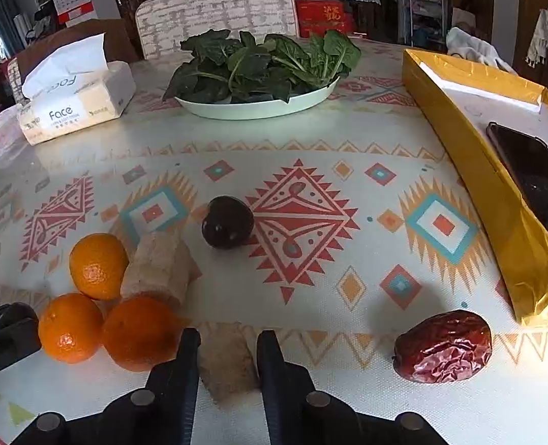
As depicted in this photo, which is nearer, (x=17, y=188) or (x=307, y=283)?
(x=307, y=283)

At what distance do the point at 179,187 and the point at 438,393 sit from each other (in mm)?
198

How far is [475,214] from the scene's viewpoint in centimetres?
17.6

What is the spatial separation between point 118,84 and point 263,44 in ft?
0.59

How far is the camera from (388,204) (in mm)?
185

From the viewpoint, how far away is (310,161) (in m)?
0.22

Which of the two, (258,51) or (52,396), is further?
(258,51)

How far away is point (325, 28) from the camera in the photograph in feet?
5.82

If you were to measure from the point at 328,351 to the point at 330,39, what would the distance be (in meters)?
0.25

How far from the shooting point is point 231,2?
641 millimetres

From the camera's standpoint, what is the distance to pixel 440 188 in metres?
0.19

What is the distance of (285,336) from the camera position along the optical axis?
131 mm

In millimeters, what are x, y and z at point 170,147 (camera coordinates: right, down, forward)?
(-86, -66, 252)

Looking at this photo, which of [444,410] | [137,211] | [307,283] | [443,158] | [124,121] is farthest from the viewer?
[124,121]

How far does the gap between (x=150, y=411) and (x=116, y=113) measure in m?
0.33

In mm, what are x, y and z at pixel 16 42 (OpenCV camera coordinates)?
(-4745, -3823, 3770)

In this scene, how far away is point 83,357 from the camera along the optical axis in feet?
0.38

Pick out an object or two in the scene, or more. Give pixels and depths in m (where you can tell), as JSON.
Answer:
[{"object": "wrinkled red date", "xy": [444, 346], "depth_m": 0.098}, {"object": "phone", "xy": [545, 196]}, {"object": "pale beige chunk", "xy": [227, 367], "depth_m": 0.104}, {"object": "yellow box", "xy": [499, 212]}]
